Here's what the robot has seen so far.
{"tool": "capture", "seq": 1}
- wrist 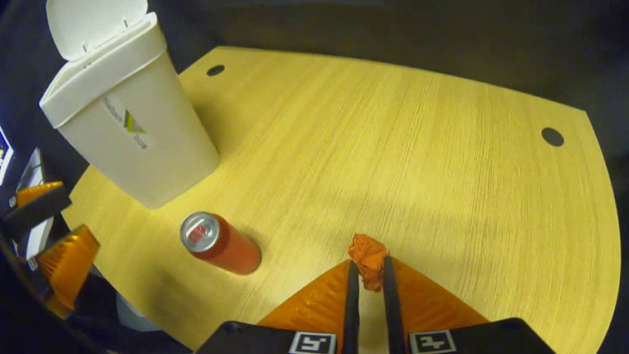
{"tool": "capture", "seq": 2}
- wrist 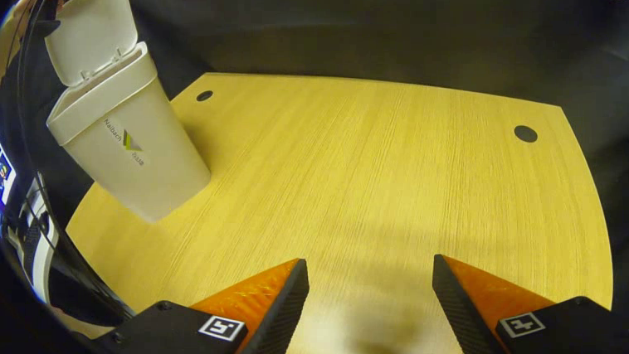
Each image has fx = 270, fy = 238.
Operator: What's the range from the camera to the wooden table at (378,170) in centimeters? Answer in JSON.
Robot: {"result_cm": 43.3}
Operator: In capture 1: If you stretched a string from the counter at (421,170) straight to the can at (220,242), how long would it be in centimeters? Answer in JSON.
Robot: {"result_cm": 30.2}
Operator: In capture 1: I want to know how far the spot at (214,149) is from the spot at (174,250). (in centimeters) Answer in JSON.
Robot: {"result_cm": 20.5}
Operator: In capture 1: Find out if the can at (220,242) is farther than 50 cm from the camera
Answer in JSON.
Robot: {"result": false}
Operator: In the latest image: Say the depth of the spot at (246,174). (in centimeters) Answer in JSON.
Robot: {"result_cm": 48.2}
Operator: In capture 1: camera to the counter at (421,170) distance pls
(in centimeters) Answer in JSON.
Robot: {"result_cm": 38.2}
